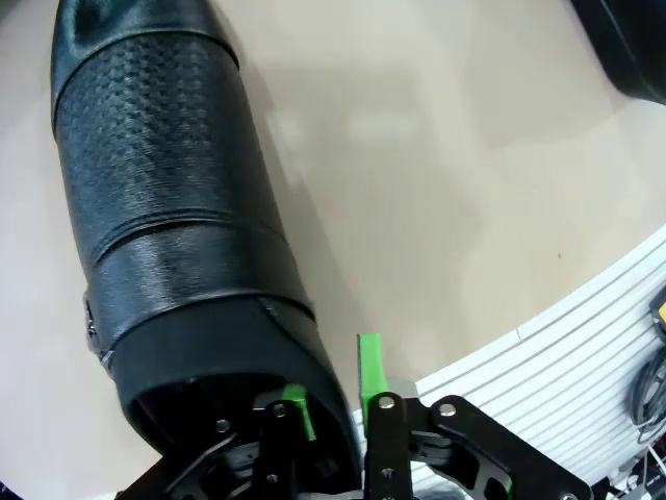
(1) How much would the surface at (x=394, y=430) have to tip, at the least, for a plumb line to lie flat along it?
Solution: 7 deg.
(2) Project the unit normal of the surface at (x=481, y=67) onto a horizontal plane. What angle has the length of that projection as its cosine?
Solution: 90 deg.
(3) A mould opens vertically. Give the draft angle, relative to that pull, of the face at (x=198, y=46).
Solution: 43 deg.
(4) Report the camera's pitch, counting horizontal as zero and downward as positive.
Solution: 71 deg.
